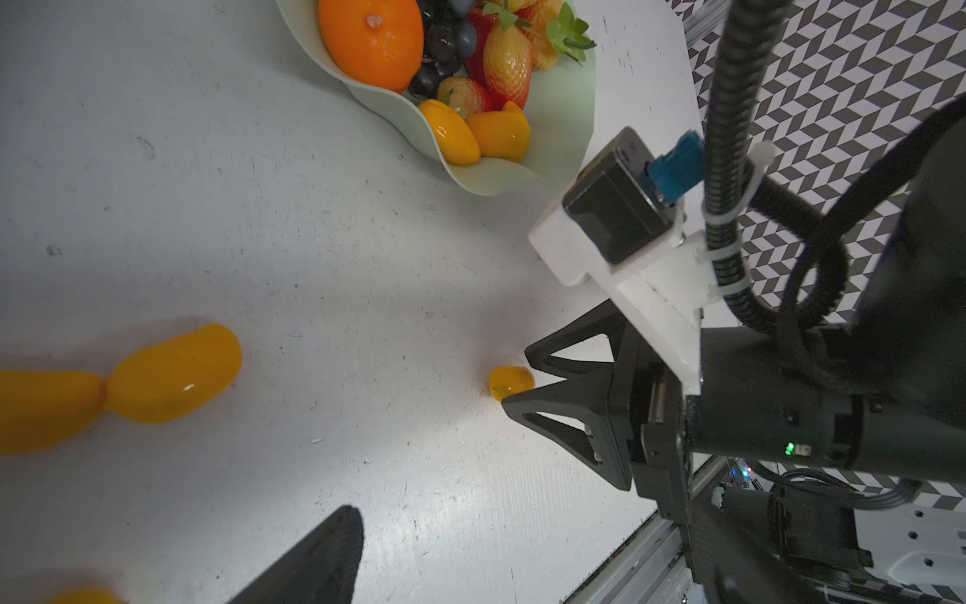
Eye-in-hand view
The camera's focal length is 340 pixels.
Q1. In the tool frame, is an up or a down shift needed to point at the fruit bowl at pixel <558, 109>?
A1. Up.

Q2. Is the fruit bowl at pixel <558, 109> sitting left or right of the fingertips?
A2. Right.

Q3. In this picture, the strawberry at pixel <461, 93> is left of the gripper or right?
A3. Left.

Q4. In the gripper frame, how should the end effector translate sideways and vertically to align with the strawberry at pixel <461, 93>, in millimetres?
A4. Left by 29 mm; up by 111 mm.

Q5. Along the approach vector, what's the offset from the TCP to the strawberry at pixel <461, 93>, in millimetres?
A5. 183 mm.

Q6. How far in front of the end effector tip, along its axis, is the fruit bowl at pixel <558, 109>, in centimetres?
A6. 23.9 cm.

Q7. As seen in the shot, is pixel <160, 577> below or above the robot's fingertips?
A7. Below.

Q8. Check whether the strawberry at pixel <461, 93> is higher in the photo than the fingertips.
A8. Yes.

